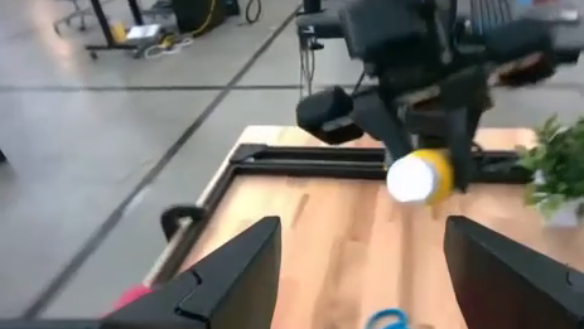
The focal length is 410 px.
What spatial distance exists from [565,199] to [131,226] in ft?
6.52

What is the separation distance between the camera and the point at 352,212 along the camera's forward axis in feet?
2.18

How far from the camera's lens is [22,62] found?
15.131 feet

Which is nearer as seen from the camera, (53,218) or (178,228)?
(178,228)

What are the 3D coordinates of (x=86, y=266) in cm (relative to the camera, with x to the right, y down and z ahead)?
(-91.8, 46.0, 191.8)

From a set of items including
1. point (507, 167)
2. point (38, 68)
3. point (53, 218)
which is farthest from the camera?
point (38, 68)

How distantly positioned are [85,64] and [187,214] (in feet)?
13.90

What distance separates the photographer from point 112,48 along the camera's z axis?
4519 millimetres

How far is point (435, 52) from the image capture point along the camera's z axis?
273mm

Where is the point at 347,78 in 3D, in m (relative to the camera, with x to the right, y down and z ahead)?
(0.449, -0.684, 3.233)

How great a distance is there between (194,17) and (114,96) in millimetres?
1673

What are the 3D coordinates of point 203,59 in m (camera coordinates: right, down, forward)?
(-0.837, -1.006, 3.999)

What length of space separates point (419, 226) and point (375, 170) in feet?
0.47

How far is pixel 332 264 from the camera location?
0.58m

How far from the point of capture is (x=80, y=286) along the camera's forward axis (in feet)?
5.97

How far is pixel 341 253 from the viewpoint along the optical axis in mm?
595

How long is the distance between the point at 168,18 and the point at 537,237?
5076mm

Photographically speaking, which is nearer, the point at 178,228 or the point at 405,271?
the point at 405,271

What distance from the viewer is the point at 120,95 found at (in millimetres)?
3555

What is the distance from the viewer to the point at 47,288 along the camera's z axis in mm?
1846

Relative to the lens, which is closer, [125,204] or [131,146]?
[125,204]

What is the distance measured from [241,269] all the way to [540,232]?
619 mm

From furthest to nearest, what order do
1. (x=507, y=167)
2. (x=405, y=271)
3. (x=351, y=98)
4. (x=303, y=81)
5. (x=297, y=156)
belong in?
1. (x=303, y=81)
2. (x=297, y=156)
3. (x=507, y=167)
4. (x=405, y=271)
5. (x=351, y=98)
